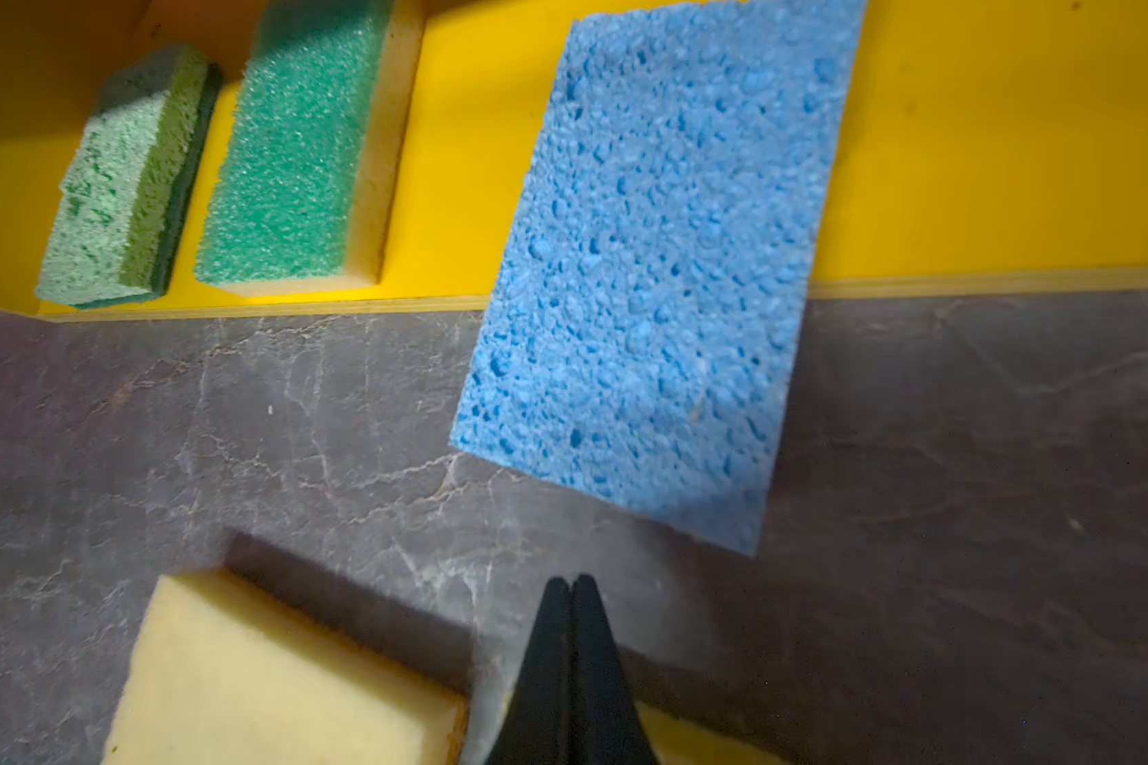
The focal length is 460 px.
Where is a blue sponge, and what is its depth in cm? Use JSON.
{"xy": [628, 384], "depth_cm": 10.4}
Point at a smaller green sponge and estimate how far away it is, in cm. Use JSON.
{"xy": [127, 182], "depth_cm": 19.9}
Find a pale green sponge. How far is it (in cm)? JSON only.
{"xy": [305, 191], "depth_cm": 15.2}
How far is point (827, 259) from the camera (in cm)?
10.7
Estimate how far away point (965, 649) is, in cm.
9.2
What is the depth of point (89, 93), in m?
0.266
